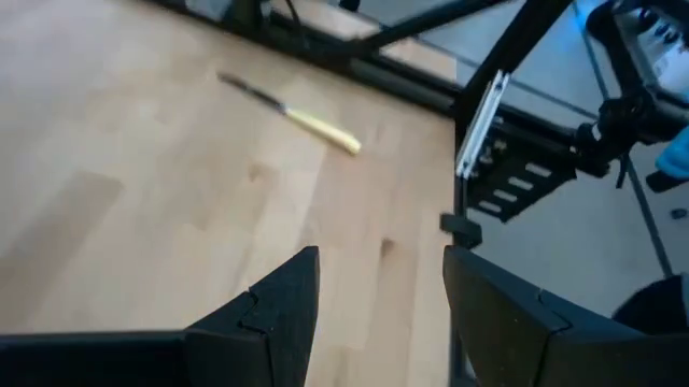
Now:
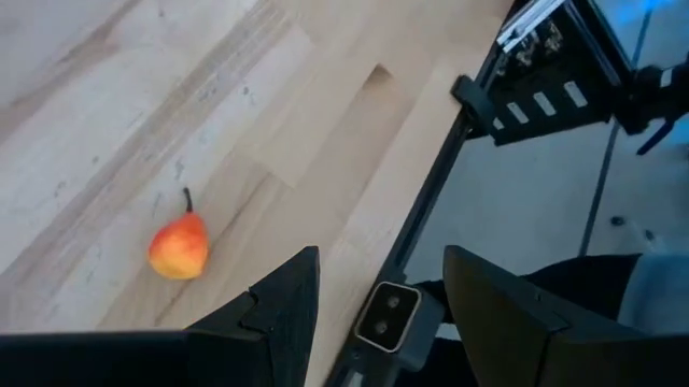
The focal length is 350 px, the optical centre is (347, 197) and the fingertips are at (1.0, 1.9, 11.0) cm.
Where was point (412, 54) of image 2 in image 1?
[402, 218]
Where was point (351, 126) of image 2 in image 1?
[384, 290]
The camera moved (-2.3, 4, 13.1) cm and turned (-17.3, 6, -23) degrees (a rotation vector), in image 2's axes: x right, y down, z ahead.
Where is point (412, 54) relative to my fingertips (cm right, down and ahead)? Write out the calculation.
In image 1: (402, 218)
Lens distortion: small
Without the rotation = (402, 218) rotated by (17.3, -6, 23) degrees = (375, 127)
Shift in y = 127 − 54 = 73 px
Pixels from centre = 127 − 197 = -70 px
Depth = (focal length × move down − pixels from centre × move ahead) ÷ shift = (350 × 4 − (-70) × 13.1) ÷ 73 = (1400 − (-917)) ÷ 73 = 2317 ÷ 73 = 31.7 cm
Right of the camera = (x − centre x) × depth ÷ focal length = (412 − 347) × 31.7 ÷ 350 = 5.9 cm
Down from the camera = (y − centre y) × depth ÷ focal length = (54 − 197) × 31.7 ÷ 350 = -13.0 cm
Offset = (right, down, depth) − fingertips = (5.9, -13.0, 31.7) − (1.0, 1.9, 11.0) = (4.9, -14.9, 20.7) cm
Between the fingers? no
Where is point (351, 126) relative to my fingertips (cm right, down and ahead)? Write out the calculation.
In image 1: (384, 290)
Lens distortion: small
Without the rotation = (384, 290) rotated by (17.3, -6, 23) degrees = (330, 184)
Shift in y = 184 − 126 = 58 px
Pixels from centre = 184 − 197 = -13 px
Depth = (focal length × move down − pixels from centre × move ahead) ÷ shift = (350 × 4 − (-13) × 13.1) ÷ 58 = (1400 − (-170.3)) ÷ 58 = 1570.3 ÷ 58 = 27.1 cm
Right of the camera = (x − centre x) × depth ÷ focal length = (351 − 347) × 27.1 ÷ 350 = 0.3 cm
Down from the camera = (y − centre y) × depth ÷ focal length = (126 − 197) × 27.1 ÷ 350 = -5.5 cm
Offset = (right, down, depth) − fingertips = (0.3, -5.5, 27.1) − (1.0, 1.9, 11.0) = (-0.7, -7.4, 16.1) cm
Between the fingers? no
